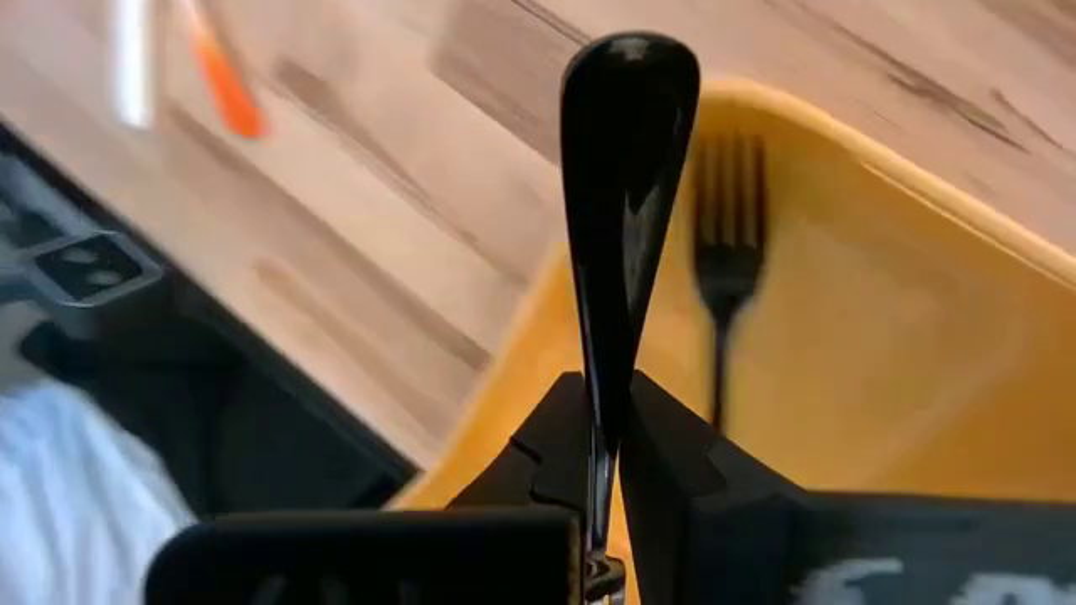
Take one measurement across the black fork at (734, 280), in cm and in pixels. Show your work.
Real size: about 1.9 cm
Edges: (696, 280), (758, 281)
Size in the image = sqrt((758 - 696)^2 + (281 - 280)^2) = 62 px
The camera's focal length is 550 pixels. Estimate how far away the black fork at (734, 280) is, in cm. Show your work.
Distance = focal length * real size / size in the image = 550 * 1.9 / 62 = 16.9 cm
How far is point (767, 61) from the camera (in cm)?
15.4
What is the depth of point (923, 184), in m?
0.150
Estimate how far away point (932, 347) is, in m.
0.165
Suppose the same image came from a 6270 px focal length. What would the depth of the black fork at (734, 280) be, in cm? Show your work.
Distance = focal length * real size / size in the image = 6270 * 1.9 / 62 = 192.1 cm
